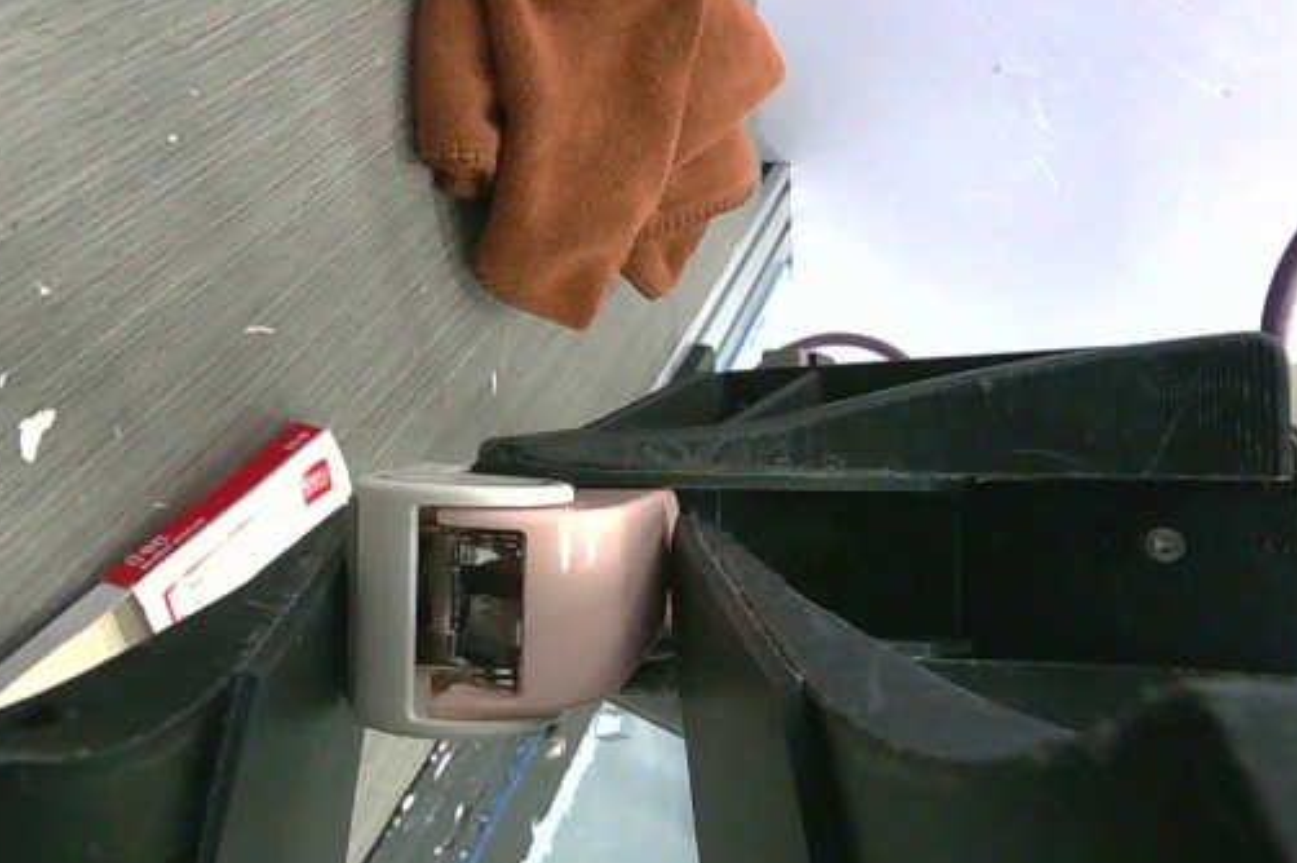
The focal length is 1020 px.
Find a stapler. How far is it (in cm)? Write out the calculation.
Position in the image: (512, 595)
Endpoints: (505, 733), (516, 480)
Size in the image = sqrt((516 - 505)^2 + (733 - 480)^2) = 253 px
Physical size ≈ 2.8 cm
Depth = focal length * physical size / size in the image = 1020 * 2.8 / 253 = 11.3 cm
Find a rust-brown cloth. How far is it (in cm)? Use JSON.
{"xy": [598, 65], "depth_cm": 30.5}
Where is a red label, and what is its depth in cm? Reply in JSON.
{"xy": [316, 484], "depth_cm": 25.5}
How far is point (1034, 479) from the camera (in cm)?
15.6
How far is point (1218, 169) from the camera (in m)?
0.578
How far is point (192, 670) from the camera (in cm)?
8.5
